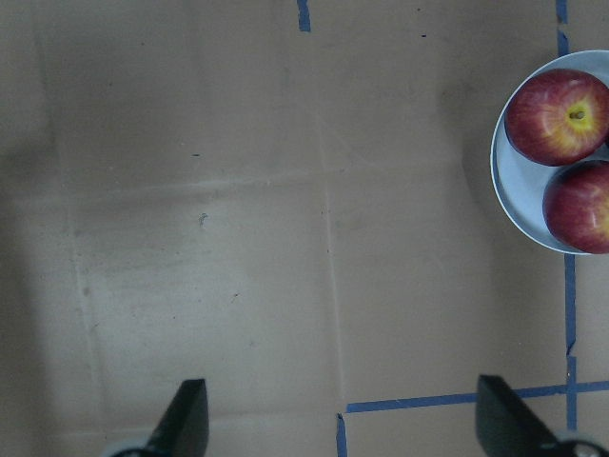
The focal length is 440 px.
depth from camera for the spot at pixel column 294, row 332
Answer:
roughly 442 mm
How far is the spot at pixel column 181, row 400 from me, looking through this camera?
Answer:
roughly 130 mm
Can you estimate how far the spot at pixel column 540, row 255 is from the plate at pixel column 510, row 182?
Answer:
roughly 81 mm
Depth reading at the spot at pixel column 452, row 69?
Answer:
roughly 407 mm
